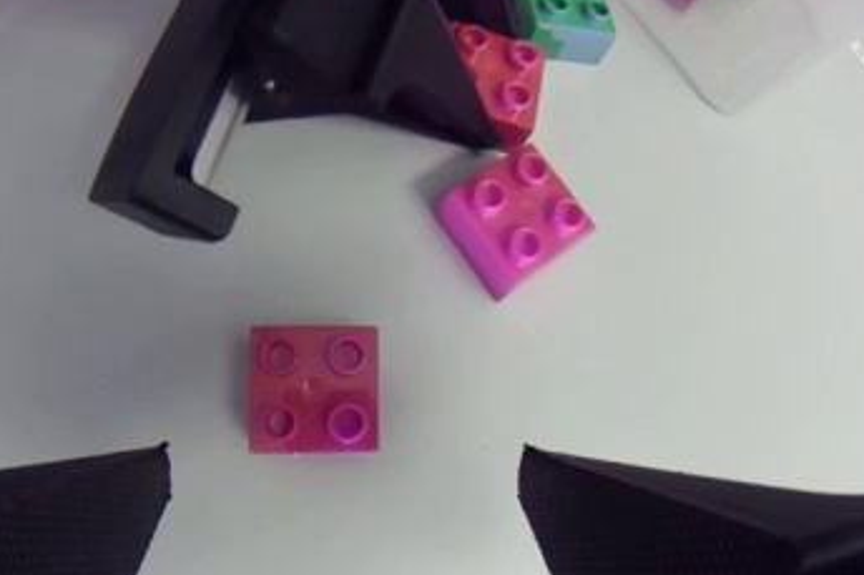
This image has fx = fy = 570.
check: width of the red brick < 20 millimetres? Return a boolean.
False
